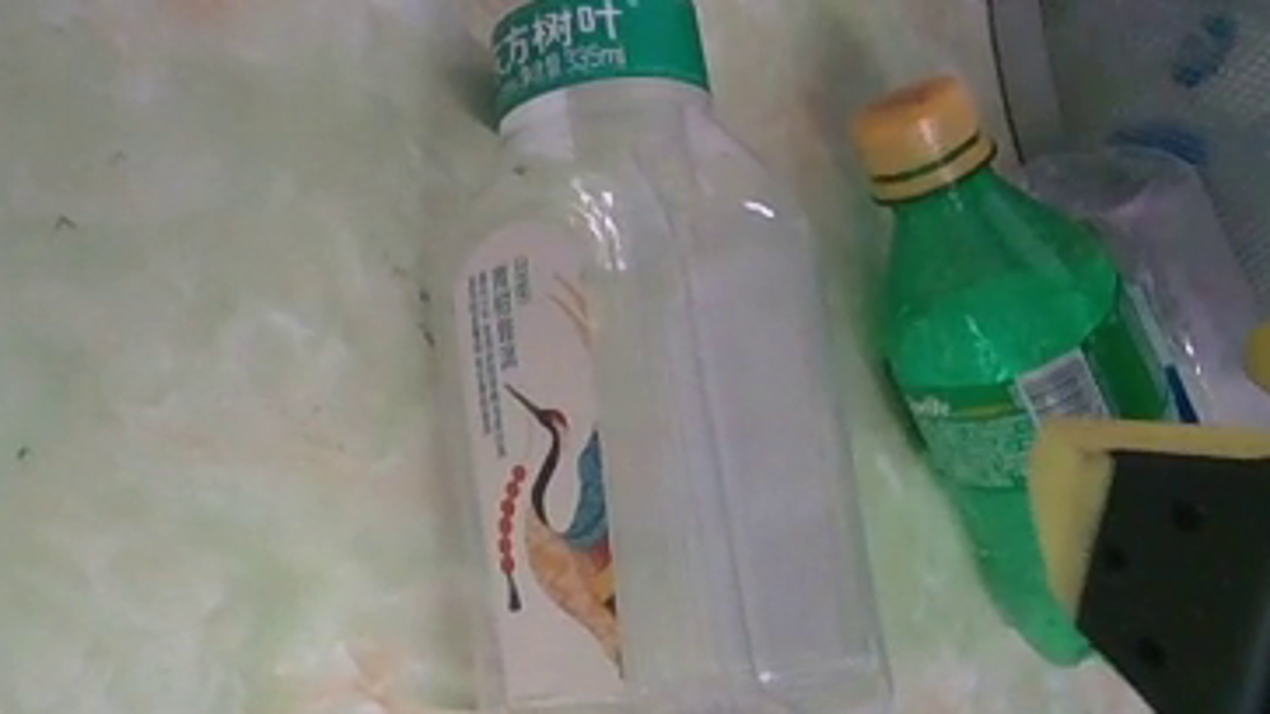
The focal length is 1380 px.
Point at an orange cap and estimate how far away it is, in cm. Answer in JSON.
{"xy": [925, 138], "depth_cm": 32.6}
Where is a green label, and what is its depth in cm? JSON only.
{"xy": [596, 33], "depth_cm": 24.9}
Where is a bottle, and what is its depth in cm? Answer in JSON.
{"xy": [645, 425], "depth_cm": 21.6}
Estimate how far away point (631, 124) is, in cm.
24.4
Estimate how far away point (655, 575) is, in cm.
20.8
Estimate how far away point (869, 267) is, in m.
0.365
